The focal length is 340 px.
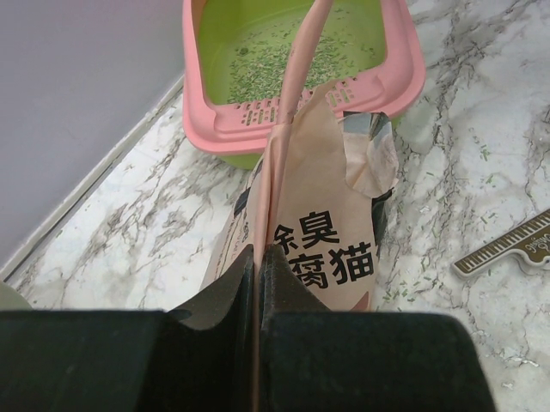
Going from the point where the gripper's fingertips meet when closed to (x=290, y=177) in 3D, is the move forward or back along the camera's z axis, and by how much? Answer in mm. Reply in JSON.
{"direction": "forward", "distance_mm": 32}

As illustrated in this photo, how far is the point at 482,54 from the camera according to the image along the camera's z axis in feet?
1.451

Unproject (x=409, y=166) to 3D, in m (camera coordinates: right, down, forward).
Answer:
(0.154, -0.051, 0.394)

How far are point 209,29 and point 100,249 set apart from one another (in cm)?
37.0

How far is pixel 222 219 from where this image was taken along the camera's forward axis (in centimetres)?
42.7

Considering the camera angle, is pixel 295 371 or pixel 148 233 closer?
pixel 295 371

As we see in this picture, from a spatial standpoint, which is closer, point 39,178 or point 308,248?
point 308,248

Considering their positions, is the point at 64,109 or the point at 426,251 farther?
the point at 64,109

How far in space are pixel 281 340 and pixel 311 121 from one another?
0.512 feet

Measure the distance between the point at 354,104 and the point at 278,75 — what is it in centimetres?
21.3

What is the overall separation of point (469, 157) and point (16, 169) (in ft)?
1.897

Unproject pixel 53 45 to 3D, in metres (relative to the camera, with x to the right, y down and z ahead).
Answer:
(-0.288, -0.213, 0.427)

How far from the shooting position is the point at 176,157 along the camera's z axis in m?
0.498

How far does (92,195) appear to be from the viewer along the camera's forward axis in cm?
50.8

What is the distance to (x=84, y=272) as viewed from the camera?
44.4cm

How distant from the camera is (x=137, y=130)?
0.554 metres

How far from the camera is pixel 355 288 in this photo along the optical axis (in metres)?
0.213

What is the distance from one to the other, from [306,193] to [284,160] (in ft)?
0.199

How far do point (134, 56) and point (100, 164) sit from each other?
178 millimetres

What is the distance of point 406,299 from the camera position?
1.079 ft

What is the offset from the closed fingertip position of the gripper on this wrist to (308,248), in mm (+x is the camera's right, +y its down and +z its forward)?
(25, 4, 52)

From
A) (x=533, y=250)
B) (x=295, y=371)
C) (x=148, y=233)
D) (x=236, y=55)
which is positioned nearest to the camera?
(x=295, y=371)

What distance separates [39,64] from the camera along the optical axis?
0.425m

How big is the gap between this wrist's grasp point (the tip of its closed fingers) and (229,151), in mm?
234

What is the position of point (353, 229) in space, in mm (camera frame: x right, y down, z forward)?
(45, 11, 202)

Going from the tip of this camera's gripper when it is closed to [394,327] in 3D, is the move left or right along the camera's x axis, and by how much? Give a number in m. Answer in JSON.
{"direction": "right", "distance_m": 0.018}

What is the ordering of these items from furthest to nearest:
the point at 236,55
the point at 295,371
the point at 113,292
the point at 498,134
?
the point at 236,55 > the point at 113,292 > the point at 498,134 > the point at 295,371
